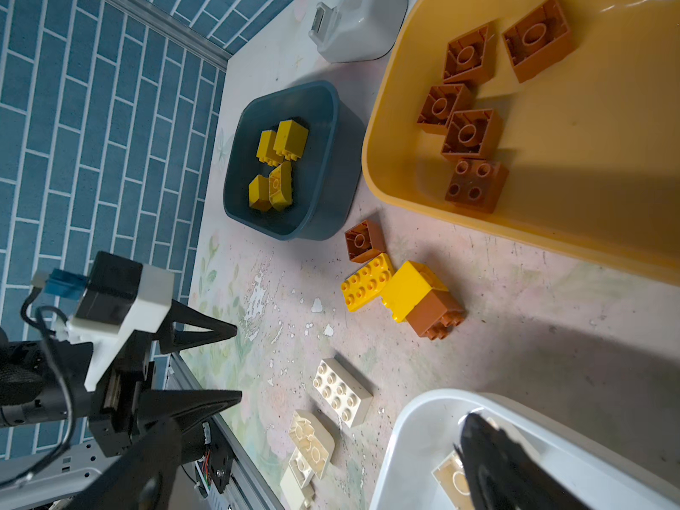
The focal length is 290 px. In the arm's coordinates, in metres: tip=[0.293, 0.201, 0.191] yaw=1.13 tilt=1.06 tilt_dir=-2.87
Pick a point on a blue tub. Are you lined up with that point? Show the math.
Blue tub: pixel (344, 177)
Going straight down, the gripper lands at: (460, 392)
Error right in the image ≈ -0.109 m
Error up in the image ≈ 0.191 m
Image right, in the arm's axes = (cos(yaw), sin(yaw)) = (cos(1.13), sin(1.13)) = (0.427, 0.904)
Image up, in the arm's axes = (-sin(yaw), cos(yaw)) = (-0.904, 0.427)
Move = error right × image right + error up × image up = -0.109 × (0.427, 0.904) + 0.191 × (-0.904, 0.427) = (-0.219, -0.017) m
Target = tip + move = (0.293, 0.201) + (-0.219, -0.017) = (0.074, 0.184) m
Length of the move = √((-0.219)² + (-0.017)²) = 0.220 m
Lined up (within 0.02 m)? 0.220 ≥ 0.02, so no
